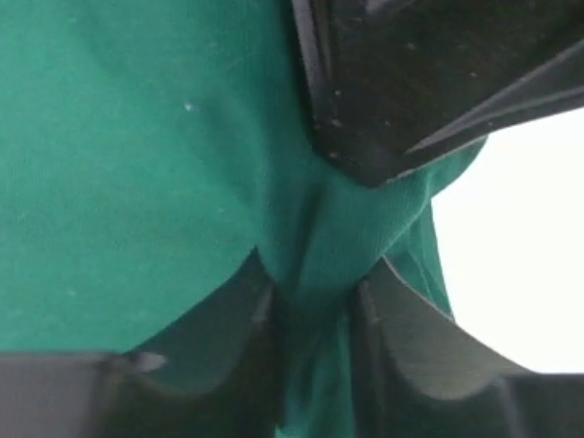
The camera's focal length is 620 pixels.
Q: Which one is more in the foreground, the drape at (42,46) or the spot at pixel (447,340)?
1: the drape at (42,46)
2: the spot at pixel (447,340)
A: 2: the spot at pixel (447,340)
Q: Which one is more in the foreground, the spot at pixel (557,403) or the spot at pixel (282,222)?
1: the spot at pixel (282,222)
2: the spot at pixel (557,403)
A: 2: the spot at pixel (557,403)
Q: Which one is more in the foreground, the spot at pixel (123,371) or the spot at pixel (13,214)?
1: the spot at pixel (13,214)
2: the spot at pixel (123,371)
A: 2: the spot at pixel (123,371)
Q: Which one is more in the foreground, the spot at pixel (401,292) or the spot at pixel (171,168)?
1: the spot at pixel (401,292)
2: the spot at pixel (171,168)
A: 1: the spot at pixel (401,292)
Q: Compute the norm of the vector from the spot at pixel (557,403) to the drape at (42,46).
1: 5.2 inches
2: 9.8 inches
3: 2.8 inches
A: 1: 5.2 inches
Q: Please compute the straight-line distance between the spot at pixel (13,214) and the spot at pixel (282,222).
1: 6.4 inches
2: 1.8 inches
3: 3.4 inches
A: 3: 3.4 inches
